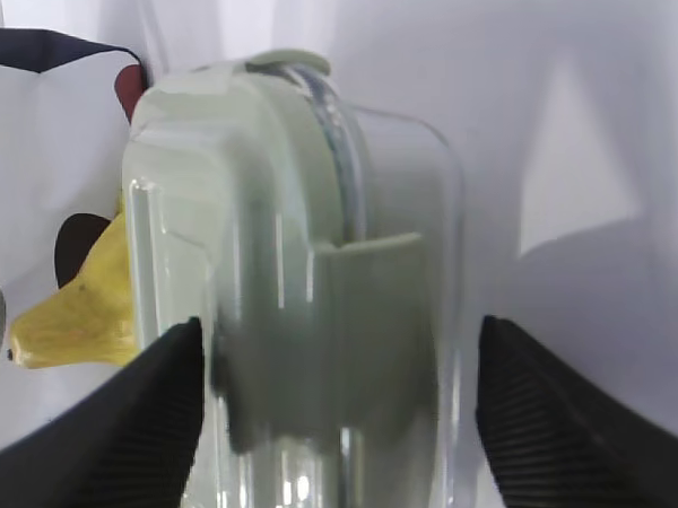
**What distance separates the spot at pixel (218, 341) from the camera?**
11.6 cm.

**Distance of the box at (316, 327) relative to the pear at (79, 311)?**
15.4 cm.

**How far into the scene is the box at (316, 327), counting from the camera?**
9.8 cm.

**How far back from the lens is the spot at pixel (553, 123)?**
11.6 cm.

